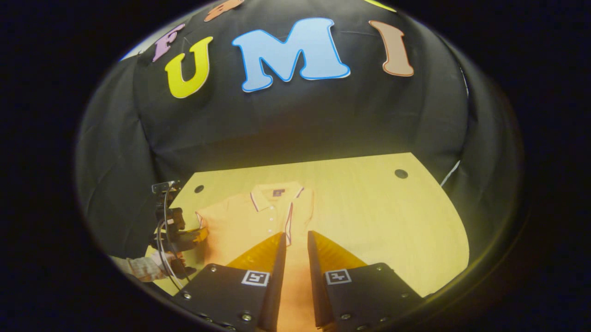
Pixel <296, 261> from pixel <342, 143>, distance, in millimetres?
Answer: about 498mm
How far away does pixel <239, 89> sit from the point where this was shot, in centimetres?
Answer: about 41.6cm
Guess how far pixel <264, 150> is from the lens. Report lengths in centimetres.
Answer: about 60.9cm
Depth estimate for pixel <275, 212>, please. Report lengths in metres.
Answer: about 0.425m
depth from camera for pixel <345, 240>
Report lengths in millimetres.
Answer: about 312mm
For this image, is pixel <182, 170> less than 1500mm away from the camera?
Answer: yes
